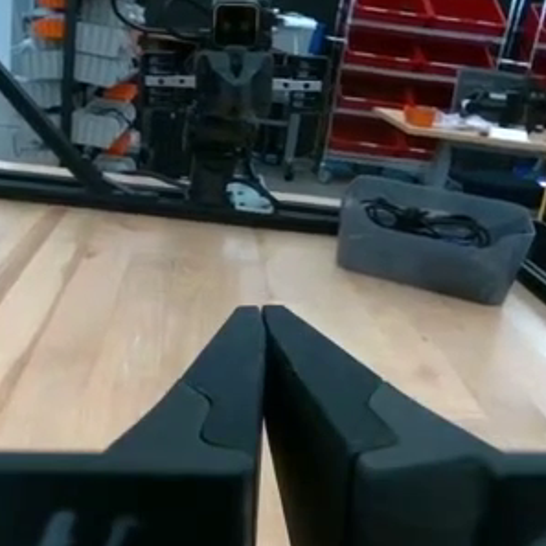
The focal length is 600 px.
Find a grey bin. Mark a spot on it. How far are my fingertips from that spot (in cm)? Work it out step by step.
Where the fingertips would meet: pixel (257, 328), depth ≈ 10.9 cm
Grey bin: pixel (460, 271), depth ≈ 58.8 cm
Forward = object depth - fingertip depth = 58.8 - 10.9 = 47.9 cm
Right of the fingertips ≈ 24.9 cm
Down from the fingertips ≈ 2.6 cm
Distance = √(forward² + right² + down²) = √(47.9² + 24.9² + 2.6²) = 54.0 cm
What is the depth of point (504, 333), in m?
0.536
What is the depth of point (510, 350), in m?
0.506
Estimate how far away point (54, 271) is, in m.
0.556
